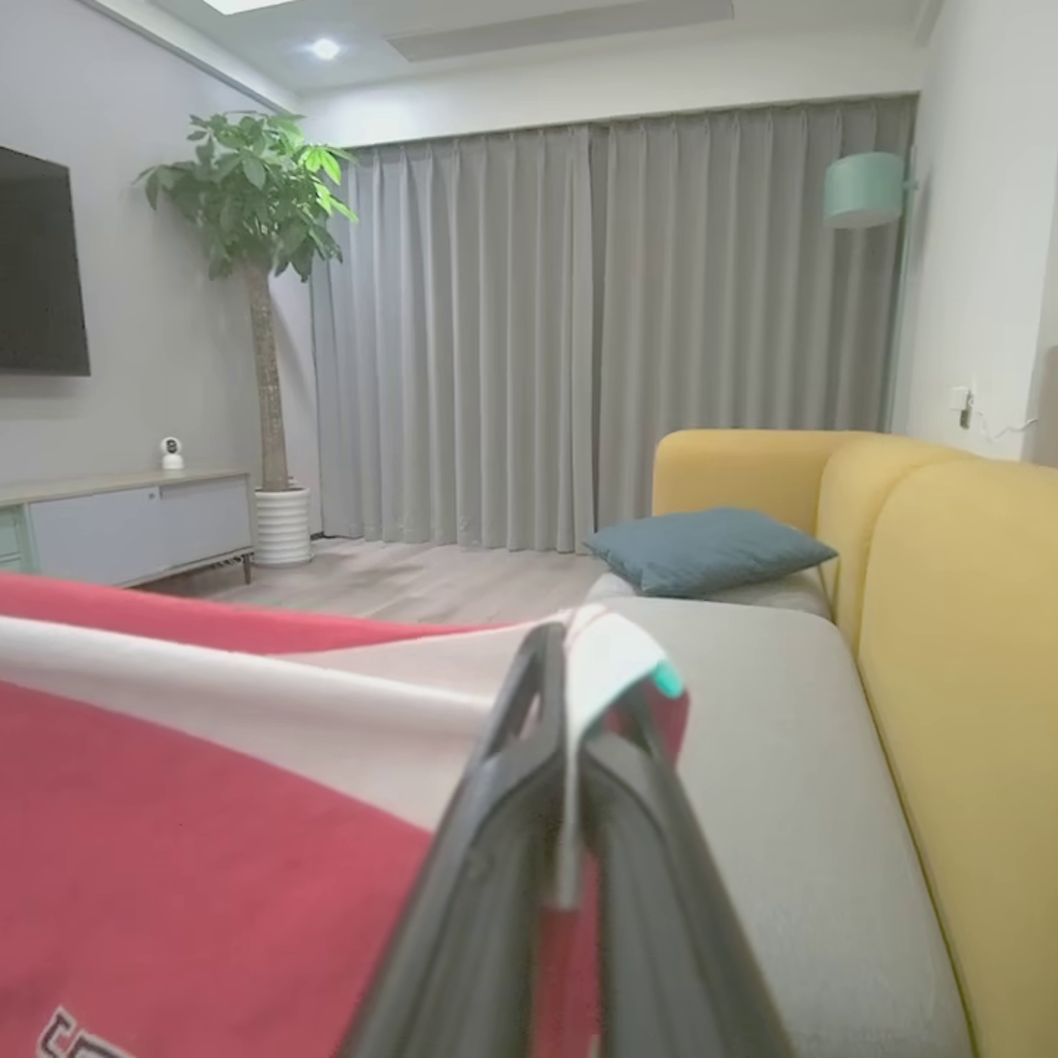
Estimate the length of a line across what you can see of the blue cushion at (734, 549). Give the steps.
Real span ≈ 48.5 cm
Opposite edges: (610, 565), (815, 539)
Apparent span = √((815 − 610)² + (565 − 539)²) = 207 px
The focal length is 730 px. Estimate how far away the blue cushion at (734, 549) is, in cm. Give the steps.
Distance from the camera = focal length × real span ÷ apparent span = 730 × 48.5 ÷ 207 = 171.0 cm
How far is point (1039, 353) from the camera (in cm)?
148.2
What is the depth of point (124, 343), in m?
2.88
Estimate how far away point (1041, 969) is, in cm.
46.4
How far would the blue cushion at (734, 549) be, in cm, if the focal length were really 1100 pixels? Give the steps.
Distance from the camera = focal length × real span ÷ apparent span = 1100 × 48.5 ÷ 207 = 257.7 cm
